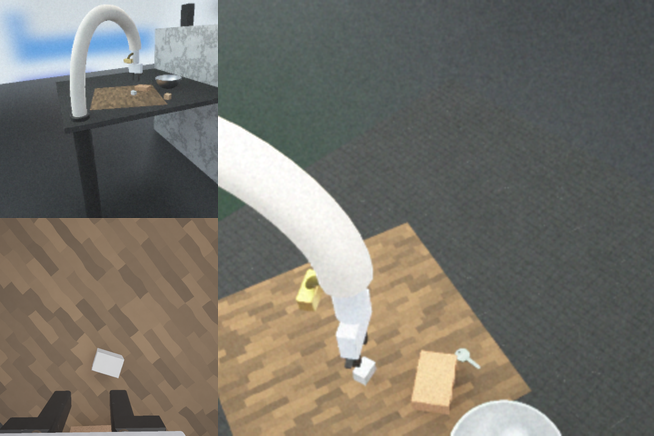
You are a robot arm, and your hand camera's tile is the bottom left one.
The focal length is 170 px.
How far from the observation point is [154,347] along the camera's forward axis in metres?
0.201

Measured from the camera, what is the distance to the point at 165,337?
201mm

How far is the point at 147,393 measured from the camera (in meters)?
0.204

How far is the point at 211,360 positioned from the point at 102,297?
0.153 m

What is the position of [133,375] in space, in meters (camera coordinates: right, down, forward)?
(0.029, 0.059, 0.201)

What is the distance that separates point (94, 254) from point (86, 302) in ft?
0.184

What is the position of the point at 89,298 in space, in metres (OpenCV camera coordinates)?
(-0.023, -0.033, 0.193)

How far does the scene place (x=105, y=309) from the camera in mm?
195

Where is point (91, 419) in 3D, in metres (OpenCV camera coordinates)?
(-0.022, 0.114, 0.202)

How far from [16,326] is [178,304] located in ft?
0.634

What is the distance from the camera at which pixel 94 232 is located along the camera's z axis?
0.620 ft

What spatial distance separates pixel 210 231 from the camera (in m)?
0.196

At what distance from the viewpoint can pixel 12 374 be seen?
19.4 cm

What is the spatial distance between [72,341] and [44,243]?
11.7 cm

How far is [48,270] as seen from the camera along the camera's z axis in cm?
18.9

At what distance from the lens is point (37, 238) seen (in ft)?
0.610
